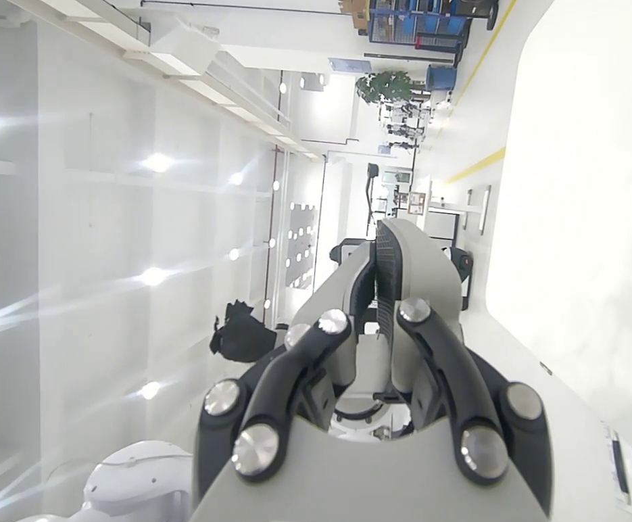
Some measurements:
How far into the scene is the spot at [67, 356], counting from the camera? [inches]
about 193.3 in
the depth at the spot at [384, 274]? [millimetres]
about 113 mm
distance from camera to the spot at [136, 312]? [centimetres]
about 562.7 cm
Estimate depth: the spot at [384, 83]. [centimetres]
about 492.2 cm
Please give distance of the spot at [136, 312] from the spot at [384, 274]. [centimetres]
about 622.9 cm
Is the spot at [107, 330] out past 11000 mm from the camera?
no
